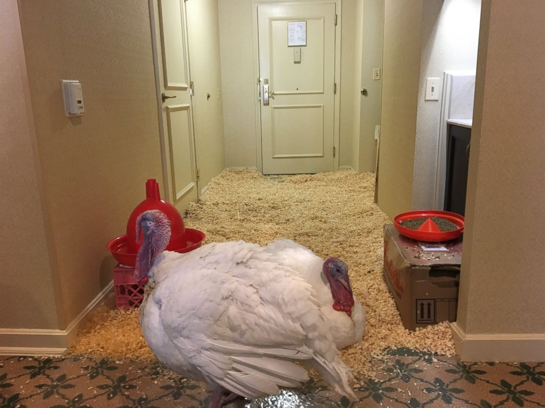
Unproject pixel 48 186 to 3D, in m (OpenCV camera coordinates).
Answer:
(-0.92, -0.07, 1.83)

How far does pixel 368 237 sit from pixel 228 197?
1820 millimetres

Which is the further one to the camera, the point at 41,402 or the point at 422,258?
the point at 422,258

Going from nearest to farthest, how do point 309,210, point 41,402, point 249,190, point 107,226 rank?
point 41,402 → point 107,226 → point 309,210 → point 249,190

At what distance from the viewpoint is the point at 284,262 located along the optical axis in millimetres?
1557

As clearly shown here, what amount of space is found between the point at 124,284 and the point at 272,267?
3.72 feet

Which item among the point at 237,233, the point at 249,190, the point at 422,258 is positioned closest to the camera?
the point at 422,258

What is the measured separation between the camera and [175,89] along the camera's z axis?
3707 millimetres

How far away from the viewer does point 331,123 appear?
5.84 metres

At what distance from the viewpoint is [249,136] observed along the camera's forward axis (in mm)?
5965

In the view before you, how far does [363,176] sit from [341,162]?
71cm

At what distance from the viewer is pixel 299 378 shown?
1.34 m

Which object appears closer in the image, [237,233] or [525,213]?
[525,213]

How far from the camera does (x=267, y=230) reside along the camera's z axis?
3.52m

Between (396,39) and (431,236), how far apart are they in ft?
5.57

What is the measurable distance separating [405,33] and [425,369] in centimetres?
219

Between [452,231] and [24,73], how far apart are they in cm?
198

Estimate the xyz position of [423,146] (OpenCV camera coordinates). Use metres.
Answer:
(0.96, -0.37, 2.83)

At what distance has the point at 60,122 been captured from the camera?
1.93 m

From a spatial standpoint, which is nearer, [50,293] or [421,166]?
[50,293]

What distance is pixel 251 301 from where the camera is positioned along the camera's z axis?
51.8 inches

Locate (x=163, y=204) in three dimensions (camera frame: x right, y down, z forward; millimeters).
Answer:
(-571, 1, 2332)

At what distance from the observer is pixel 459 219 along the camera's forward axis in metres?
2.34
